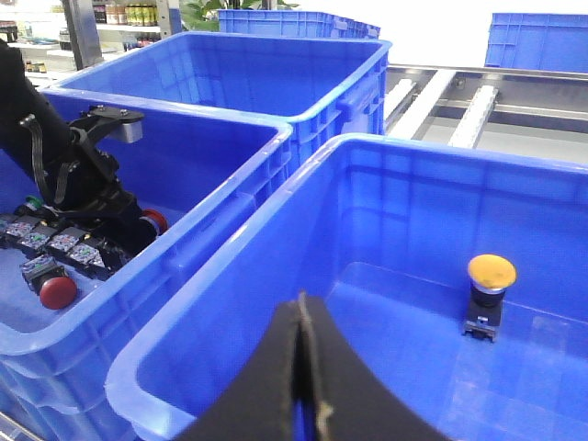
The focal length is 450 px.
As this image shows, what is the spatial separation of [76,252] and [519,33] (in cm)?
123.1

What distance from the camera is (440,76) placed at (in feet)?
3.204

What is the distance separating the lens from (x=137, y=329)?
1.064ft

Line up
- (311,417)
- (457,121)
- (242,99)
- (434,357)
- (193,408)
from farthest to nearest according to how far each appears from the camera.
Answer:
(457,121)
(242,99)
(434,357)
(193,408)
(311,417)

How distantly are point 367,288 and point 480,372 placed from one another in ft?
0.446

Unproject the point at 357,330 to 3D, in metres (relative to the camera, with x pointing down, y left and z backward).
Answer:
(0.119, -0.066, -0.450)

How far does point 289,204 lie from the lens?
368 millimetres

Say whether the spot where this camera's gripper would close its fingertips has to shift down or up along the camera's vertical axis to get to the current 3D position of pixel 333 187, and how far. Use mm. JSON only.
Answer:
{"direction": "up", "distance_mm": 53}

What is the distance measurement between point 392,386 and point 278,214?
0.610 ft

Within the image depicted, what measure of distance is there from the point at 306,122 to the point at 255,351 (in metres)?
0.434

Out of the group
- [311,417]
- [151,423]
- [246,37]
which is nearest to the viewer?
[311,417]

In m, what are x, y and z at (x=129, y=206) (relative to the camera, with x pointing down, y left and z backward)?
(-0.004, 0.162, -0.454)

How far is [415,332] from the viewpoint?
444 mm

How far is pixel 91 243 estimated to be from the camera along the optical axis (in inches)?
22.10

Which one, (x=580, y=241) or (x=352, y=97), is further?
(x=352, y=97)

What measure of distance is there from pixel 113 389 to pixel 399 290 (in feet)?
1.080

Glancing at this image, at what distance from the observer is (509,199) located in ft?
1.303

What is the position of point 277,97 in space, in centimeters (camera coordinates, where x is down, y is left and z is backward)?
(-20.9, 2.6, -84.3)

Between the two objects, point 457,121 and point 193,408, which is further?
point 457,121

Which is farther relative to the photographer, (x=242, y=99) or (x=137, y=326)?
(x=242, y=99)

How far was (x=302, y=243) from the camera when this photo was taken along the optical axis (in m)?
0.405

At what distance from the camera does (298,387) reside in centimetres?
8.9

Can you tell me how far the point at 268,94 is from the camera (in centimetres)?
84.8

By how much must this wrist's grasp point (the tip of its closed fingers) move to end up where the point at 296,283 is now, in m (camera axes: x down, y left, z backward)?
(0.034, -0.002, -0.292)

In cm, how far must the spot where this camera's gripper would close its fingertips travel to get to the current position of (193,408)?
21.5

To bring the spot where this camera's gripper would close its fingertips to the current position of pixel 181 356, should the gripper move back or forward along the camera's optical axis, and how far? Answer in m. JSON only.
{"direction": "forward", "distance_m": 0.158}

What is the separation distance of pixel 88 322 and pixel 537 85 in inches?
38.64
